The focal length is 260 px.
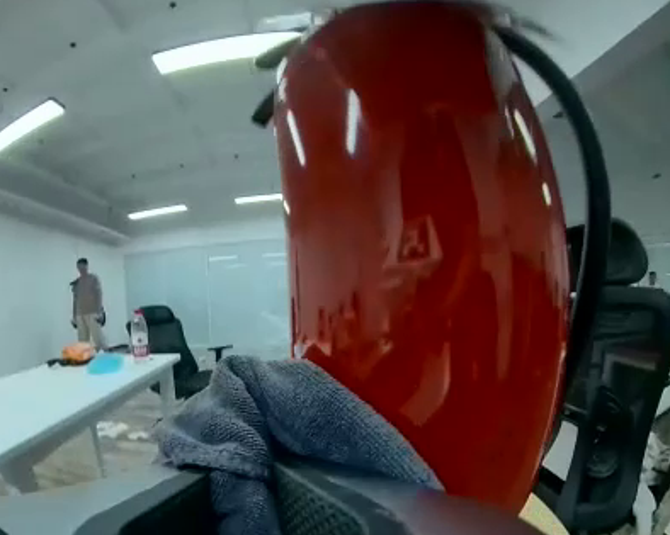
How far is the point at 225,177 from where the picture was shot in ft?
16.430

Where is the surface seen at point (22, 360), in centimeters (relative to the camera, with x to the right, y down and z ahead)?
(-454.5, 113.5, 181.5)

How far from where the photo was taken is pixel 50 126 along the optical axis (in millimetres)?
2058

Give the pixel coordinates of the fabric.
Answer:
(271, 450)

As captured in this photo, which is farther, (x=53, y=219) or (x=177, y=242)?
(x=177, y=242)

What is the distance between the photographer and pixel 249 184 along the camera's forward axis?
5372mm

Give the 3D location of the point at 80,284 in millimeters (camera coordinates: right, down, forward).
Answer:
(-3808, 40, 2721)

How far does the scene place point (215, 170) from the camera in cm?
477.1

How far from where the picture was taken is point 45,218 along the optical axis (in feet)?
8.931

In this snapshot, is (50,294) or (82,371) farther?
(50,294)

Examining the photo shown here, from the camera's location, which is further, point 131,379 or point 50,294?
point 50,294

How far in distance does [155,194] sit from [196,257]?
1.715 meters

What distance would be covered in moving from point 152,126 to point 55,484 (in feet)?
14.581

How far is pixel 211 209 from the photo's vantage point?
553.3 centimetres

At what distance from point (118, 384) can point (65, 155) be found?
476.9 centimetres

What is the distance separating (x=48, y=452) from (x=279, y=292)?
531.2 centimetres

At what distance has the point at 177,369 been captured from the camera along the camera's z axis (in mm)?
1623

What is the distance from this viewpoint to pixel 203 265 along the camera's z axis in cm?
530.5
